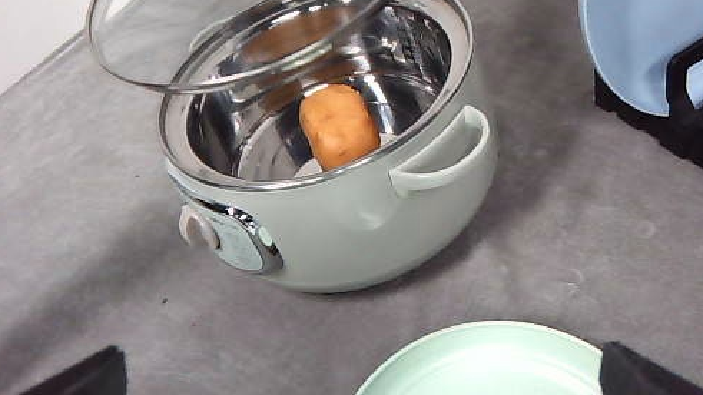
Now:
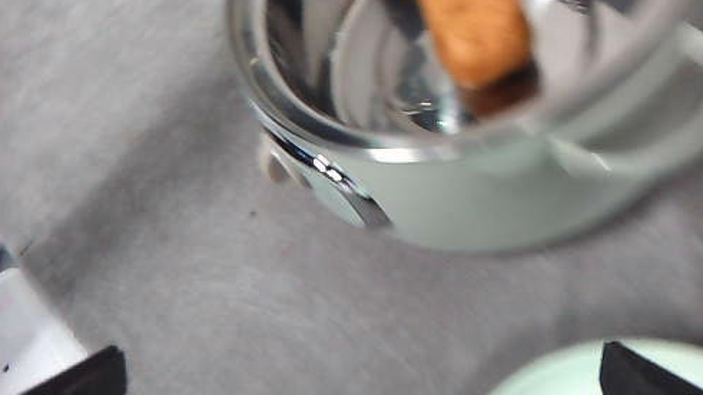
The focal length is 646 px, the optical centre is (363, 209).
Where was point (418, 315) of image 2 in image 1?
[307, 350]
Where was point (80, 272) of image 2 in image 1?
out of view
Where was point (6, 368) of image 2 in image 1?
out of view
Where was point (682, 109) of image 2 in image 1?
[465, 153]
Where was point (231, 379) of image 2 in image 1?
out of view
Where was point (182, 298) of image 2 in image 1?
hidden
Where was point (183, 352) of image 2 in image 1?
out of view
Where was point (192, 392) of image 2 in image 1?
out of view
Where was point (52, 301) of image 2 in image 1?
out of view
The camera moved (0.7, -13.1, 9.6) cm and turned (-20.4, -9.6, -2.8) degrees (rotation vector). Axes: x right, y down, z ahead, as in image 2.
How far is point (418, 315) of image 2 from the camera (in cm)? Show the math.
In image 1: (307, 350)
Lens distortion: small
With the camera's turn undone = (307, 350) rotated by (20.4, 9.6, 2.8) degrees = (416, 117)
Disparity in y = 117 - 315 = -198 px
Pixels from centre = 117 - 209 = -92 px
Depth = (focal length * move down - pixels from centre * move ahead) / disparity = (646 * (-13.1) - (-92) * 9.6) / (-198) = (-8462.6 - (-883.2)) / (-198) = -7579.4 / (-198) = 38.3 cm
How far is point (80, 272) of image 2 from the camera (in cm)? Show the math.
In image 1: out of view, so can't triangulate
Depth ~ 50.1 cm
